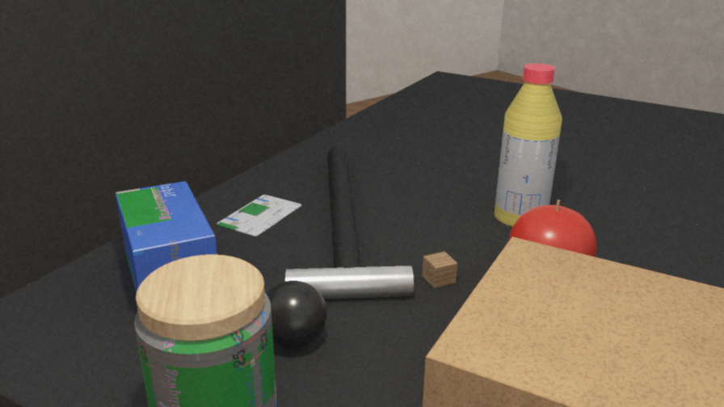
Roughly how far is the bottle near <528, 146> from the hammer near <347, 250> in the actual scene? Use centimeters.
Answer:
21.6 centimeters
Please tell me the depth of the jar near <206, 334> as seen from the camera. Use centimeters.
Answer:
37.8 centimeters
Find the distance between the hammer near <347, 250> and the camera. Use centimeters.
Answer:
60.8 centimeters
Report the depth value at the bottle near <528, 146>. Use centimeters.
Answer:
66.7 centimeters
